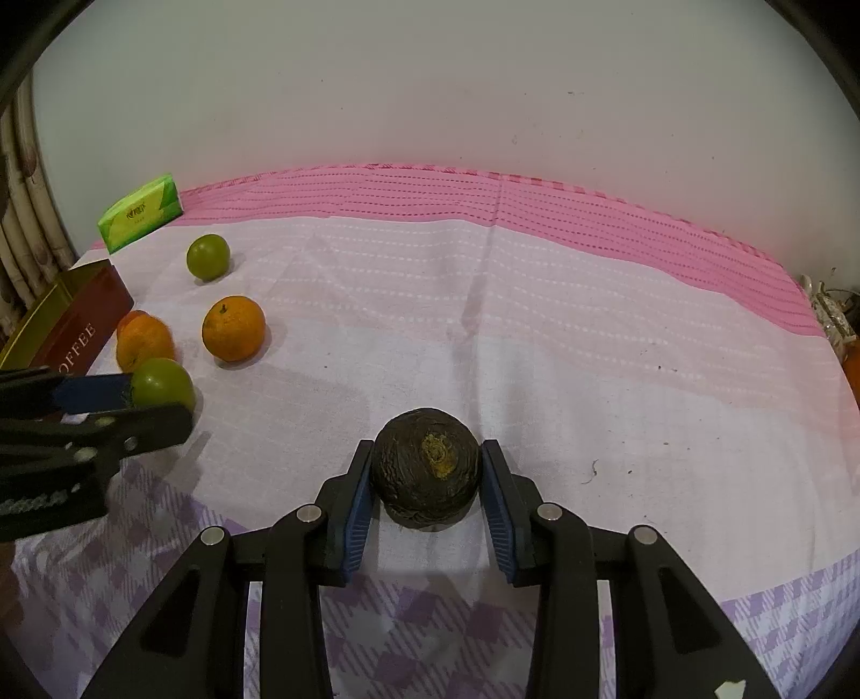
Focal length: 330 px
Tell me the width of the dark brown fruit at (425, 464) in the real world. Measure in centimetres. 3
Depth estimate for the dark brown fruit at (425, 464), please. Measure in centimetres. 10
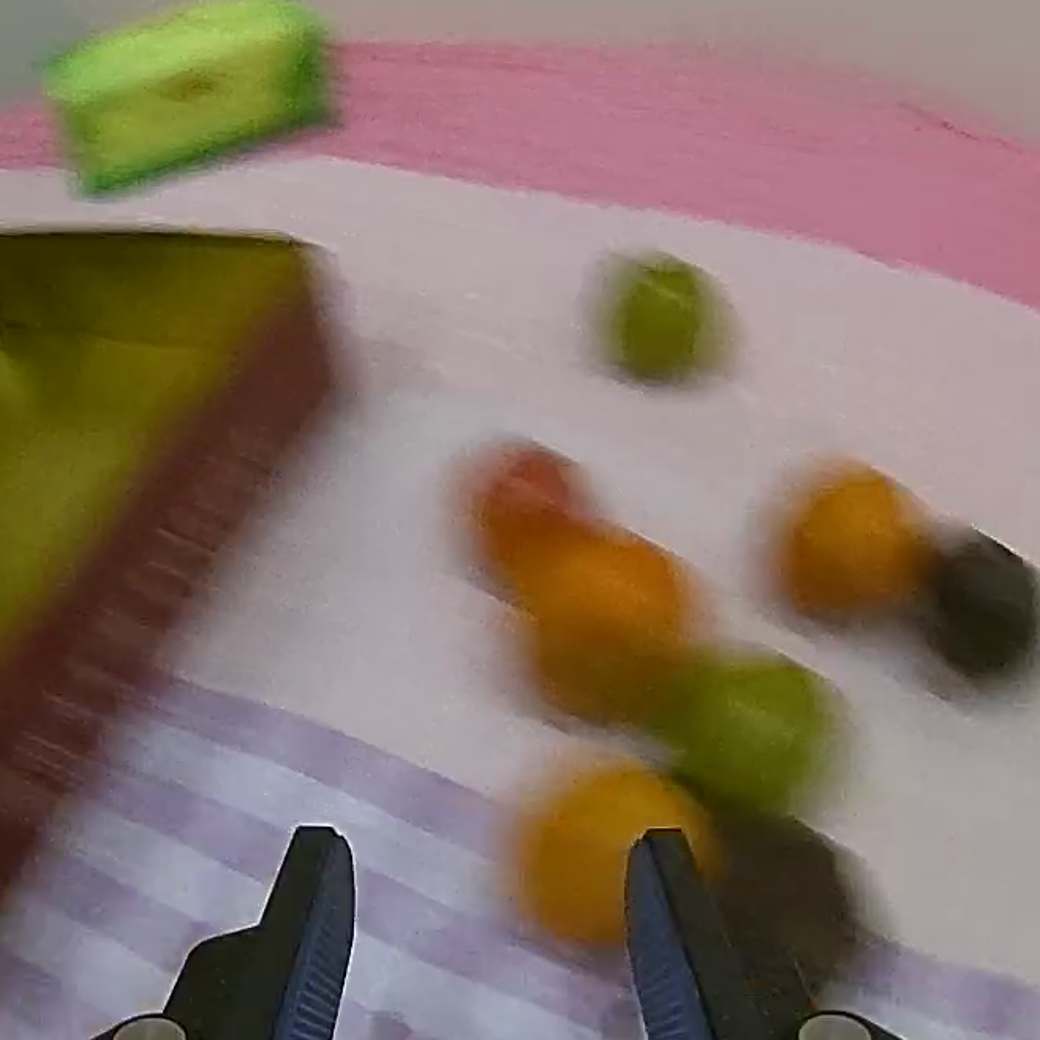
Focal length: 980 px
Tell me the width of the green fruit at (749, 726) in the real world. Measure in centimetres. 3
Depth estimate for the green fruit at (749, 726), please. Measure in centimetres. 17
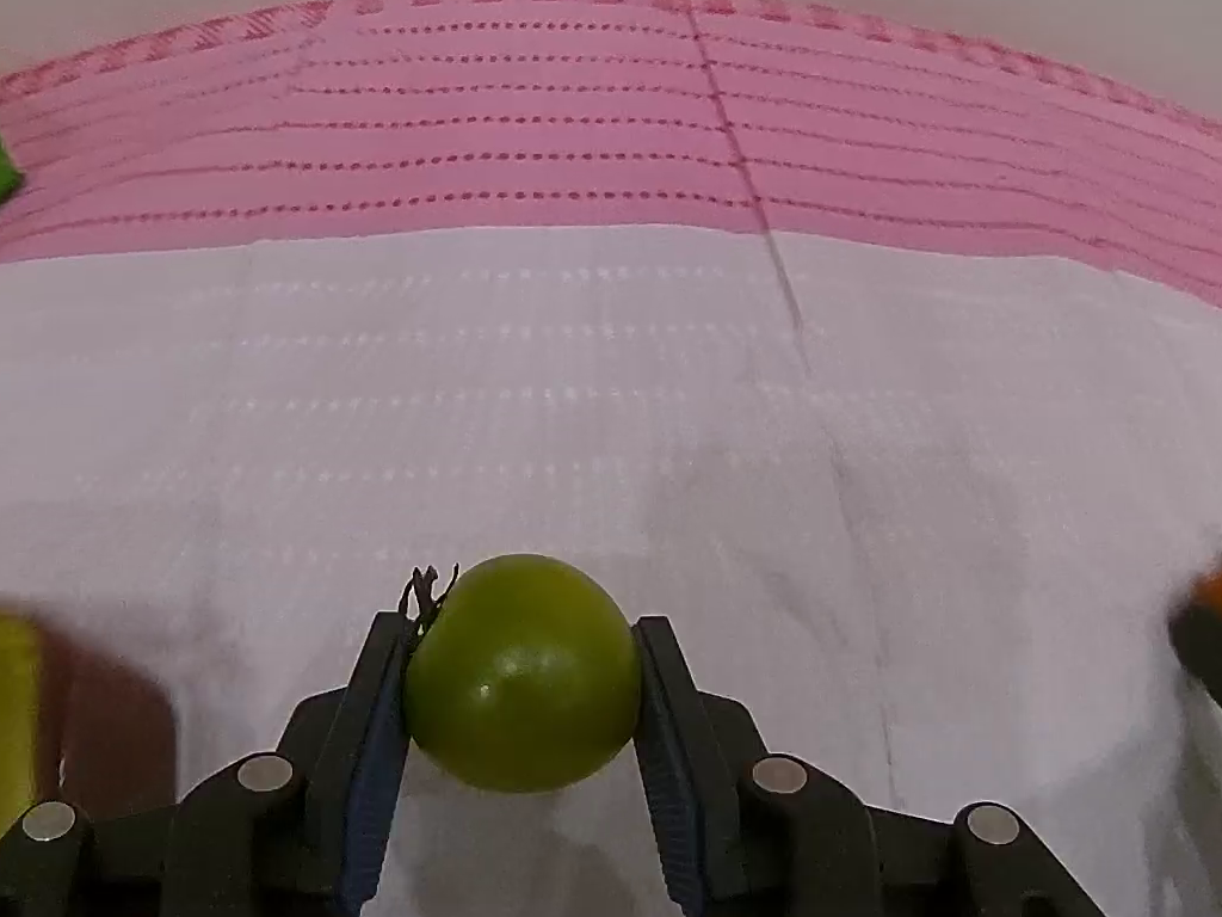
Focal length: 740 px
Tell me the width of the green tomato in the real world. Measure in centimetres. 3
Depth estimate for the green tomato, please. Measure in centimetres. 10
